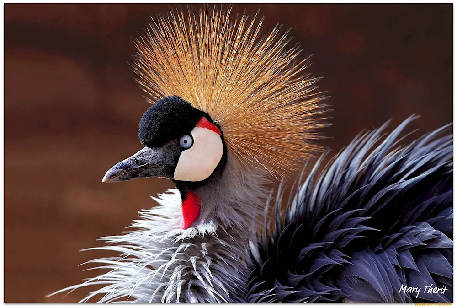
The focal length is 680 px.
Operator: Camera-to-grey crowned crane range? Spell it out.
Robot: sixty centimetres
